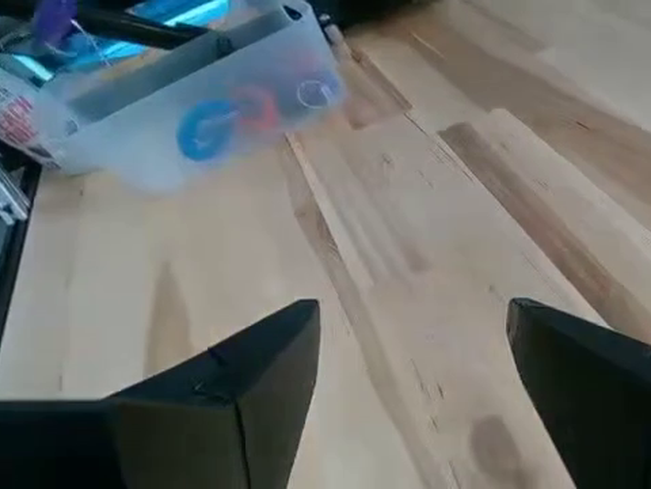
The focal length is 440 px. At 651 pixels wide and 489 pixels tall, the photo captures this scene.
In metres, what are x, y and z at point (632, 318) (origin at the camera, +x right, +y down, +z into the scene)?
(0.126, 0.030, 0.171)

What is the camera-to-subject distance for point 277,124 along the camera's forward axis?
1.142ft

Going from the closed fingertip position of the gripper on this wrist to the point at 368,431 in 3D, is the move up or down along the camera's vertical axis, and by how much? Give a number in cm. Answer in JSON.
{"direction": "down", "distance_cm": 6.2}

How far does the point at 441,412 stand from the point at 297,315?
116 millimetres

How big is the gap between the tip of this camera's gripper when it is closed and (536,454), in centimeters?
9.9

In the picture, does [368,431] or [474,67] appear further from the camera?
[474,67]

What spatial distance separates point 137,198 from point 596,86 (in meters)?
0.333

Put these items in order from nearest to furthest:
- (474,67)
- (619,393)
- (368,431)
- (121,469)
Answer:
1. (121,469)
2. (619,393)
3. (368,431)
4. (474,67)

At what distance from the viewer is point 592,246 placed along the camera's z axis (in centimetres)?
19.3

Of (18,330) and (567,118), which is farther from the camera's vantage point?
(18,330)

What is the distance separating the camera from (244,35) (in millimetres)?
333

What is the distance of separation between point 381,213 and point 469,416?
0.394ft

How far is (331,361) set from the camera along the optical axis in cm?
21.7

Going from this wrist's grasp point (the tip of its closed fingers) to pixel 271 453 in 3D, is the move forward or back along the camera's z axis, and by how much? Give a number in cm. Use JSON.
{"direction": "back", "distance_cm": 3.2}

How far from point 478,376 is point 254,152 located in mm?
231

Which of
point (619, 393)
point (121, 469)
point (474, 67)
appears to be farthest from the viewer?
point (474, 67)

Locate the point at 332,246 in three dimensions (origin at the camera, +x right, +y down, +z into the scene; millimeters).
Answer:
(5, 1, 256)

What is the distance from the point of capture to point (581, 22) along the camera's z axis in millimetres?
273

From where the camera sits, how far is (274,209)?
295 millimetres

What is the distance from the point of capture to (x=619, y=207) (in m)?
0.198

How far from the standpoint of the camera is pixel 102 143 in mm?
346

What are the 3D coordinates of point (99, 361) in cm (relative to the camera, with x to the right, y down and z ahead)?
(-13.6, 7.1, 28.3)

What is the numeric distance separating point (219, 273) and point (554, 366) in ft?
0.749

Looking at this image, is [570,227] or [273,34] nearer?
[570,227]

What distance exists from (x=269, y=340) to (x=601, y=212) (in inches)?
7.37

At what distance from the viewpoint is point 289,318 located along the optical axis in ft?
0.310

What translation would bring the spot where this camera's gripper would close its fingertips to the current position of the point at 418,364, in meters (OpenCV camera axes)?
(0.021, 0.035, 0.090)
